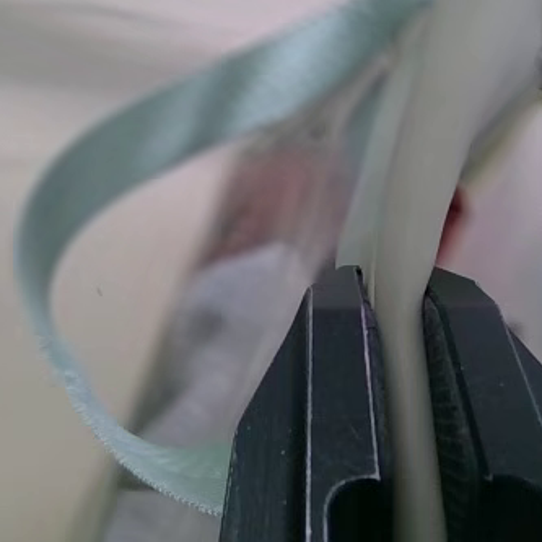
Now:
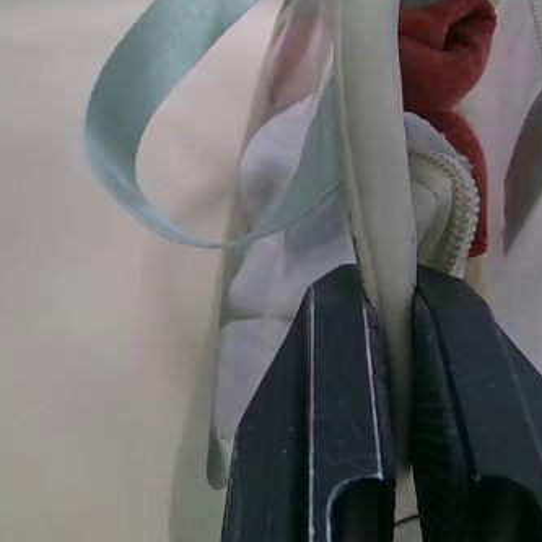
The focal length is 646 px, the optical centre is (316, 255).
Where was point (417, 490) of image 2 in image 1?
on the gripper
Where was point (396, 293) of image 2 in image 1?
moved
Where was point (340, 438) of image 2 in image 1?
on the gripper
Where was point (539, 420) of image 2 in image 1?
on the gripper
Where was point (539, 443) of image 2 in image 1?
on the gripper
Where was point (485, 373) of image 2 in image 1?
on the gripper
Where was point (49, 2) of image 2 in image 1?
out of view
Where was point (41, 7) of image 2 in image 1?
out of view
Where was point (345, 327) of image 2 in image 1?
on the gripper
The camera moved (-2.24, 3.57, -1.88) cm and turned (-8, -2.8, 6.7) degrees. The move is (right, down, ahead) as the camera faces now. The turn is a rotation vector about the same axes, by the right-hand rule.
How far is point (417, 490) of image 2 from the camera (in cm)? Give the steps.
In image 1: it moves with the camera, so can't triangulate
Depth ≈ 7.0 cm
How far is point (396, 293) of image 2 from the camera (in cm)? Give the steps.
In image 1: it moved, so can't triangulate
Depth ≈ 7.9 cm
